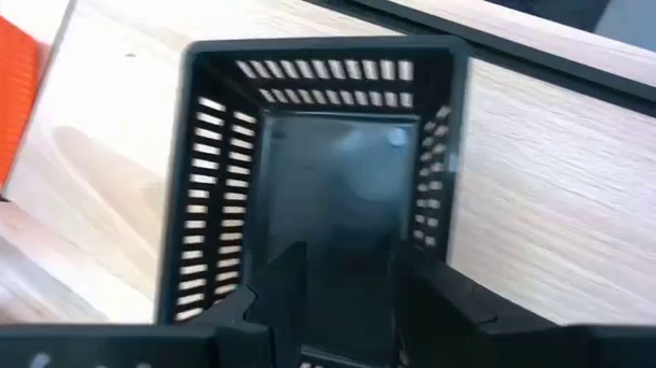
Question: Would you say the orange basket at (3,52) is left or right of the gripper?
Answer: left

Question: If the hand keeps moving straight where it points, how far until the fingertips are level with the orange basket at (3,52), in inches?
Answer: ~7.9 inches

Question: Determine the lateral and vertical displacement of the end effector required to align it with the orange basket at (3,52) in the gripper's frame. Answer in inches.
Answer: 10.3 inches left, 2.6 inches up

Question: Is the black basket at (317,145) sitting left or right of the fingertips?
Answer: left

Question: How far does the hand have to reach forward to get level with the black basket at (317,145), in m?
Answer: ~0.081 metres

